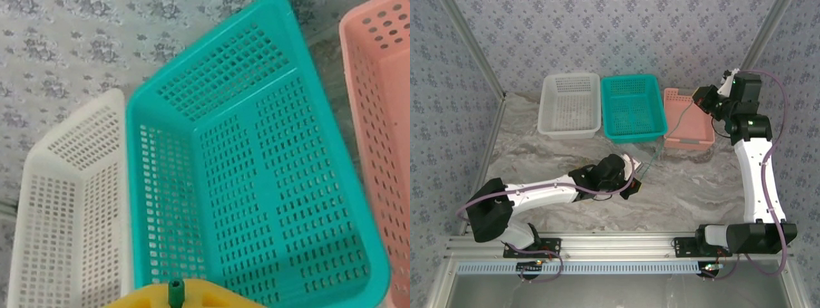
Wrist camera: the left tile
[request] closest to cam between the surface at x=330, y=174 and the white basket near x=64, y=240?
[reply] The surface at x=330, y=174.
[request] how far away is the white basket near x=64, y=240 from the surface at x=271, y=0
[reply] About 505 mm apart.
[request] Estimate depth: the surface at x=178, y=76.
[reply] The depth is 583 mm.
[request] Tell me the distance from the viewpoint to the surface at x=271, y=0.
[reply] 491 mm.
[request] i need the depth for the surface at x=211, y=21
[reply] About 557 mm.
[request] distance from the surface at x=345, y=293 to the surface at x=286, y=231?
[reply] It's about 92 mm.
[request] Find the distance between the surface at x=261, y=198 and the camera.
[reply] I'd say 536 mm.
[request] Which is further into the scene, the surface at x=286, y=231 or the surface at x=345, y=293?
[reply] The surface at x=286, y=231 sits farther back.
